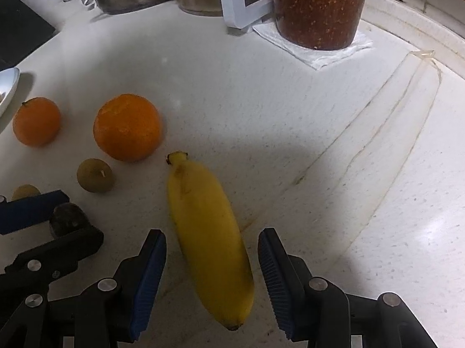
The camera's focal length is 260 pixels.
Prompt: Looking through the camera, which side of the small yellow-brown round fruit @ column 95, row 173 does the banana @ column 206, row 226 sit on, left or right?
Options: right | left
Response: right

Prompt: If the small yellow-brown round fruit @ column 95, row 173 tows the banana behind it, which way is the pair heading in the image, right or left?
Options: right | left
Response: left

